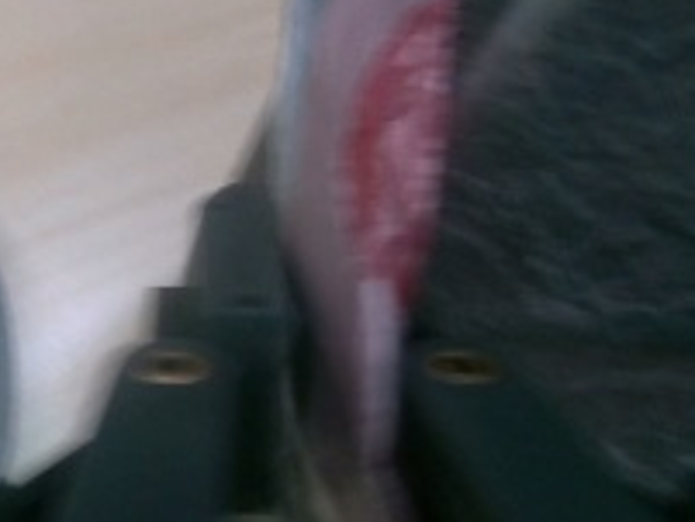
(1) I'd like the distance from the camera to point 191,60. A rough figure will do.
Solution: roughly 33 centimetres
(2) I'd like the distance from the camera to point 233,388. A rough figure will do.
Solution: roughly 7 centimetres
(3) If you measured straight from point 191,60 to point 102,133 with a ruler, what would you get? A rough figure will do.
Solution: roughly 6 centimetres
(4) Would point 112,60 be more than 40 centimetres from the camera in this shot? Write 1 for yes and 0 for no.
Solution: 0
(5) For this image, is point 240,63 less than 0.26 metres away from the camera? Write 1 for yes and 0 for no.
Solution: 0
